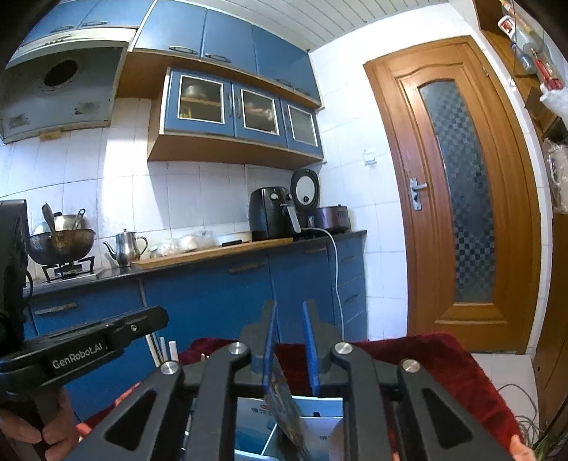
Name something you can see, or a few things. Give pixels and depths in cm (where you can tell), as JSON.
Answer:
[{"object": "wok", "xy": [62, 244]}, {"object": "dark countertop", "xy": [221, 257], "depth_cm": 69.4}, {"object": "rice cooker", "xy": [333, 218], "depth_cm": 128.9}]

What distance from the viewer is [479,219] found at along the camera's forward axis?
2.763 ft

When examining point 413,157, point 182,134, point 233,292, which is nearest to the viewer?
point 233,292

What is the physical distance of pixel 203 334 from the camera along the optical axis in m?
0.627

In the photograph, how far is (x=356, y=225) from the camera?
1.420 metres

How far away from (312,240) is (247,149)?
62.1cm

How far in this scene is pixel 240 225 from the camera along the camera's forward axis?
4.496 feet

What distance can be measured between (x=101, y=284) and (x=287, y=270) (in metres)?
0.688

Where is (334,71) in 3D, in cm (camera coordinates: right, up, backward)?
(37.4, 124.3, -138.0)

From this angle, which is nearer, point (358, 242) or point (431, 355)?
point (431, 355)

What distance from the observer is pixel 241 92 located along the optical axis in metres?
1.076

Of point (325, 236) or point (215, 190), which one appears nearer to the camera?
point (325, 236)

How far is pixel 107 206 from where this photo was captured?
83.7 cm

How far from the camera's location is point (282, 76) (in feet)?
3.986

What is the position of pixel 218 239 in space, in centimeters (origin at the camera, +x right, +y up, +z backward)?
(-30.7, -3.8, -102.2)

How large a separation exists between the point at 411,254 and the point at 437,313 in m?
0.396

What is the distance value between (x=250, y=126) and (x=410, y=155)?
0.905 m

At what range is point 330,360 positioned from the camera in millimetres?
72
